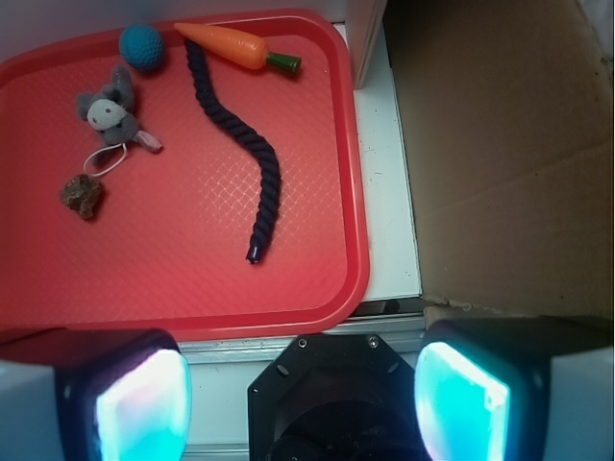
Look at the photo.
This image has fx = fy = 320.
(1) Find the rock. Give the pixel, then the depth in meters. Don't guess: give 'None' if it isn't shown.
Solution: (83, 197), 0.29 meters
(2) Camera distance of the surface at (242, 186) (meters)? Digits only.
Solution: 0.30
(3) Where in the image do you see any tray, and how far from the camera (in meters)? Don't guess: give 'None' if it isn't shown.
Solution: (289, 318), 0.29 meters
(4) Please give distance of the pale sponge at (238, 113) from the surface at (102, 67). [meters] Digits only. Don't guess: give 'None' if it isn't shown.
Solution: None
